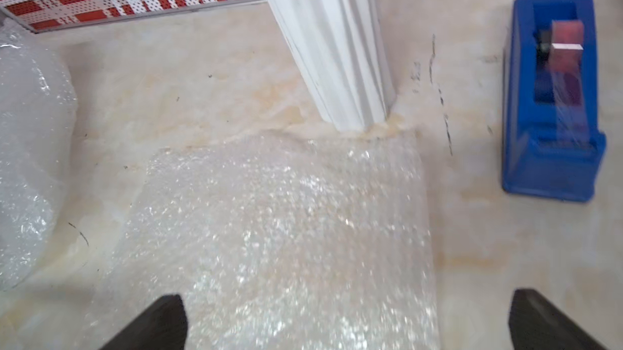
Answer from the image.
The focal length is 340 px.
how far the bubble wrap seen at (x=277, y=227) from gripper fingers
Answer: Looks like 8.9 in.
